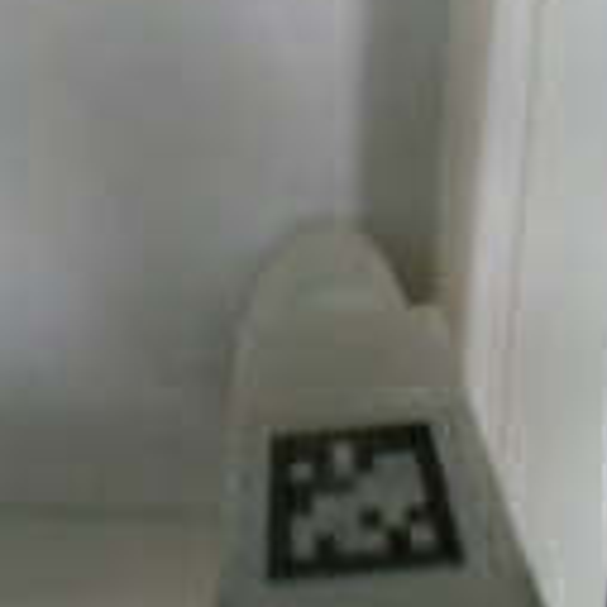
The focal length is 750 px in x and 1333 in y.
depth check: pixel 437,413 beyond pixel 384,50? Answer: No
Which is closer to where the photo was taken from, pixel 379,389 or pixel 164,561? Answer: Pixel 379,389
does pixel 179,518 sit closer to the lens than pixel 446,599 does Answer: No
what depth is pixel 399,16 at Answer: 13.4 cm
